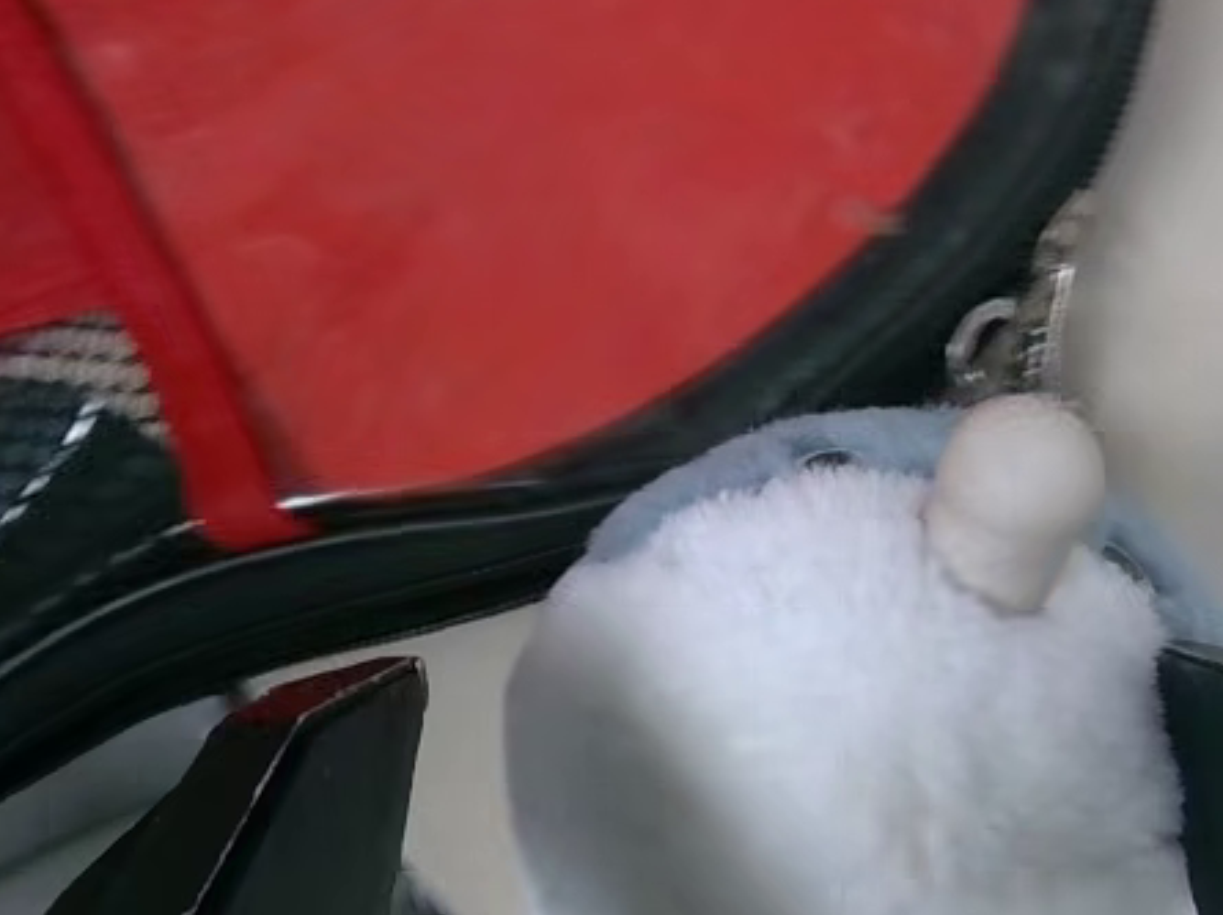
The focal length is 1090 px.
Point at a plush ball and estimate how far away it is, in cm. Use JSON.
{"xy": [856, 809], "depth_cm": 9.1}
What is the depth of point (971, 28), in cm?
13.9
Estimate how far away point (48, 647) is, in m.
0.156
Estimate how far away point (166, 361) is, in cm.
15.1
